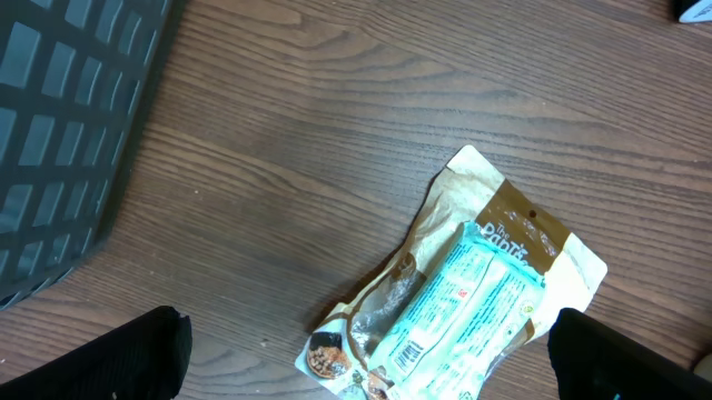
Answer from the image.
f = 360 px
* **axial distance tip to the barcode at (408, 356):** 11.0 cm
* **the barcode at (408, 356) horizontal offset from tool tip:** right 3.7 cm
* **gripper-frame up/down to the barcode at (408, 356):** down 13.9 cm
